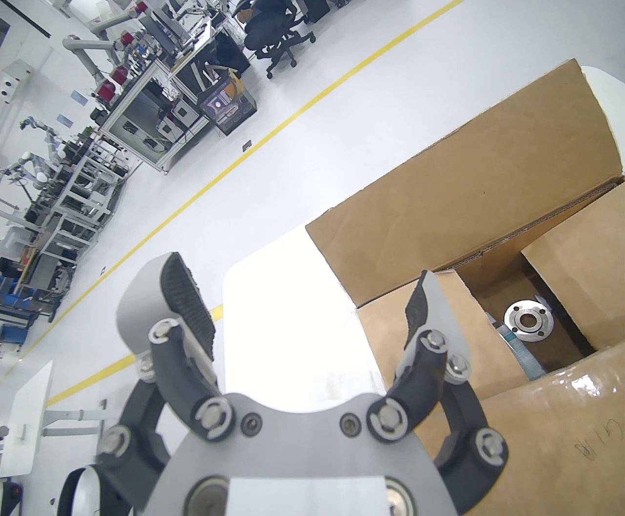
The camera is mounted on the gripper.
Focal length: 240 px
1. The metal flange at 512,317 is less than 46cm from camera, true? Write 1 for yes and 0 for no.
1
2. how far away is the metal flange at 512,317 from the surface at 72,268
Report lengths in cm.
about 550cm
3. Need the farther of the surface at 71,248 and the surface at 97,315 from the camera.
the surface at 71,248
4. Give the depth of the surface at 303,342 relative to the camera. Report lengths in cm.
about 49cm
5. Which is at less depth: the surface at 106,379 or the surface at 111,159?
the surface at 106,379
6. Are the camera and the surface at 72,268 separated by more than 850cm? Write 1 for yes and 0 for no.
0
